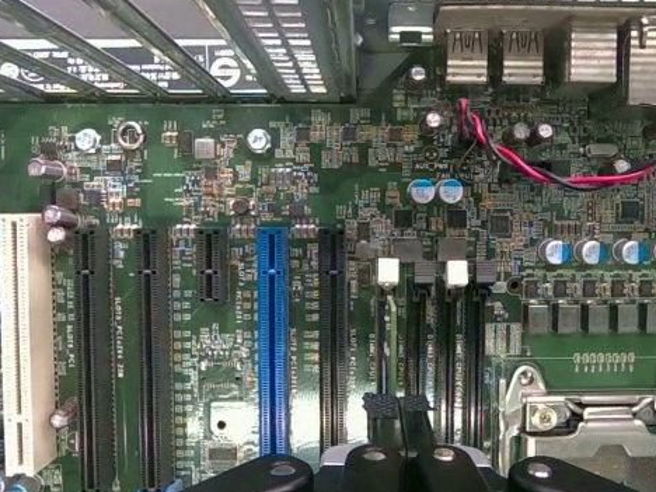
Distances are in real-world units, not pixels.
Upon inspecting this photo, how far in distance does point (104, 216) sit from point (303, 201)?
6.9cm

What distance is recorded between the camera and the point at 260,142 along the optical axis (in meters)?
0.191

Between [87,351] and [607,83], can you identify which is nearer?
[607,83]

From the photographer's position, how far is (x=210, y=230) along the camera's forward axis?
186 millimetres

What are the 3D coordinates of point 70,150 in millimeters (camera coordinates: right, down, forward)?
(-88, -33, 196)

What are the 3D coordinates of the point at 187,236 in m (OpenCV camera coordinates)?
(-0.048, -0.003, 0.195)

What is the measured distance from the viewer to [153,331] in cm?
19.1

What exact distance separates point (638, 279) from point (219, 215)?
0.486 ft

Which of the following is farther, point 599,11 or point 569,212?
point 569,212

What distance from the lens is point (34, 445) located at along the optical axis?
18.9 centimetres

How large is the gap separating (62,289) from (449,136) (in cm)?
14.4

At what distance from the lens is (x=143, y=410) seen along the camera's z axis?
0.196 m

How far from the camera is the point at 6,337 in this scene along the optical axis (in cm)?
18.6

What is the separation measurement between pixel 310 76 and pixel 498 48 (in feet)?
0.209

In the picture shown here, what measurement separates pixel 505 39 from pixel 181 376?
0.156 meters

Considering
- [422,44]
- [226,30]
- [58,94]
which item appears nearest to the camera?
[226,30]

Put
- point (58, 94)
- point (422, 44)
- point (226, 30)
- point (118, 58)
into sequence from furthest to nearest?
1. point (58, 94)
2. point (422, 44)
3. point (118, 58)
4. point (226, 30)

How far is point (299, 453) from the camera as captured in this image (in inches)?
7.73

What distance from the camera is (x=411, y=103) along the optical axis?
0.615 feet

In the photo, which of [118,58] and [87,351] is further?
[87,351]

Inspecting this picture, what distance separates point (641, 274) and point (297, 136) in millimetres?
129

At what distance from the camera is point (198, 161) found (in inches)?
7.60

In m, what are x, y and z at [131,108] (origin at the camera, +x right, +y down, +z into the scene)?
(-0.067, -0.047, 0.193)
